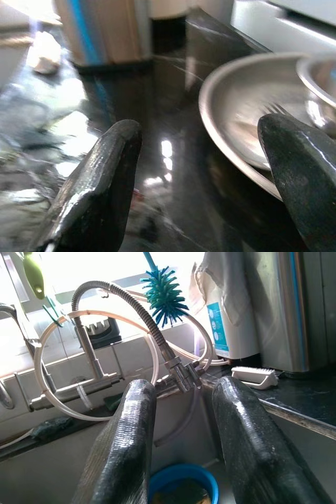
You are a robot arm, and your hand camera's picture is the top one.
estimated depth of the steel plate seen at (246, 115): 0.188 metres
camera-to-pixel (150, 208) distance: 0.137 metres
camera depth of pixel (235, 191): 0.143 metres
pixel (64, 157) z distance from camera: 0.173 metres
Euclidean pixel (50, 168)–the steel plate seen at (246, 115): 0.174 metres
